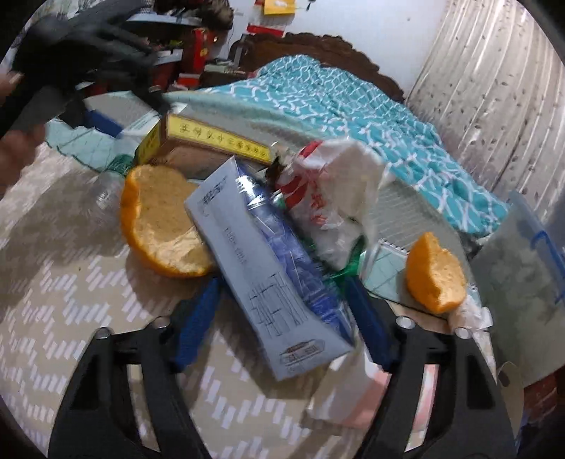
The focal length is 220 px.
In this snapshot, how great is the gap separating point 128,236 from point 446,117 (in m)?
1.96

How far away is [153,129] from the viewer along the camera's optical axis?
0.13 metres

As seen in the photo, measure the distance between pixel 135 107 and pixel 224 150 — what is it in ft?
1.42

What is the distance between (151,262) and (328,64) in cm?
225.0

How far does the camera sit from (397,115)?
4.814 feet

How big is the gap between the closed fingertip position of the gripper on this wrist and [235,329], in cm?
4.5

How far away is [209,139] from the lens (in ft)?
0.51

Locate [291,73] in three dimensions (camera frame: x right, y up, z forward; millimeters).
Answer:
(75, 1241, 1429)

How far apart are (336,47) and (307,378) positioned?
2.34m

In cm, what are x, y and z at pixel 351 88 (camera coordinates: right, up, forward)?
(60.6, 121.2, 153.8)

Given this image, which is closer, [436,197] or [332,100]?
[436,197]

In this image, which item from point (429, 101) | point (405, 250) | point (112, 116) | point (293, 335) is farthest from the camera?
point (429, 101)

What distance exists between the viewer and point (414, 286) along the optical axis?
177mm

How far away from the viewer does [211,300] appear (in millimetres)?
97

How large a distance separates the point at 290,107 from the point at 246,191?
0.74 metres

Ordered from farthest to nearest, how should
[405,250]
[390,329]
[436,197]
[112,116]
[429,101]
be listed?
[429,101]
[436,197]
[112,116]
[405,250]
[390,329]

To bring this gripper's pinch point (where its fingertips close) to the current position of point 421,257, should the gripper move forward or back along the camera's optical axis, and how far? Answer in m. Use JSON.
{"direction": "forward", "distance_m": 0.049}

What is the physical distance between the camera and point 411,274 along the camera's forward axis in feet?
0.60

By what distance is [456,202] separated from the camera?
462 millimetres

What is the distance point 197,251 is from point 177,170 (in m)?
0.07

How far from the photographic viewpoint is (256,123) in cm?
40.9

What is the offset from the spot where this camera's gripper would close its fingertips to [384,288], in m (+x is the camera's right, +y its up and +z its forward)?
(0.102, -0.025, 0.068)

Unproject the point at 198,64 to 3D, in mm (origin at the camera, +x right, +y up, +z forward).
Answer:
(-737, 1438, 1405)

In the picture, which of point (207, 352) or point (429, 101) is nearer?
point (207, 352)

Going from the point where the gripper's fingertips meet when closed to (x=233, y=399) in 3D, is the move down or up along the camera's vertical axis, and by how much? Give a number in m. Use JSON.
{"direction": "down", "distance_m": 0.066}

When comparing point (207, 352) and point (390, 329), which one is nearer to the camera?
point (390, 329)

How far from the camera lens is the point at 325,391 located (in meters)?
0.11
